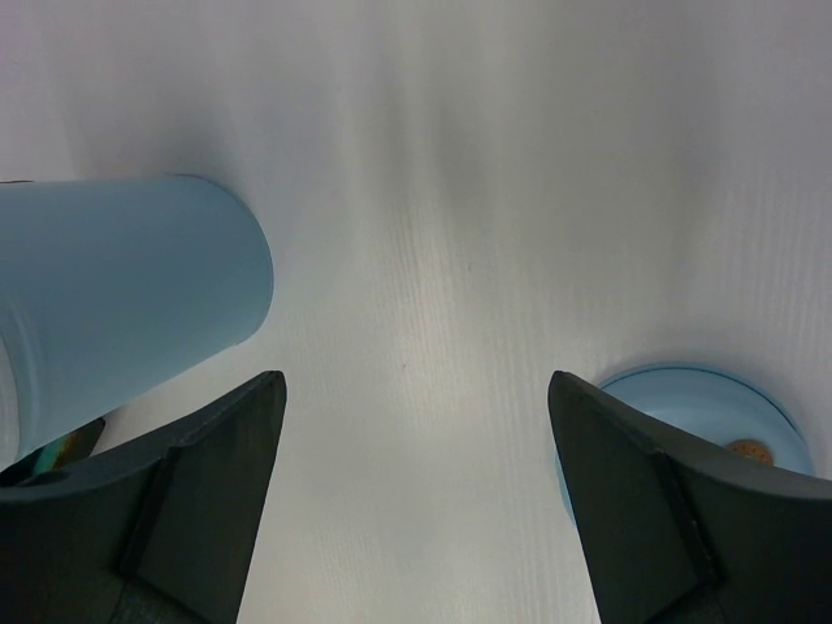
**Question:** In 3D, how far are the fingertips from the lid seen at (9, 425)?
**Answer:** About 13.4 cm

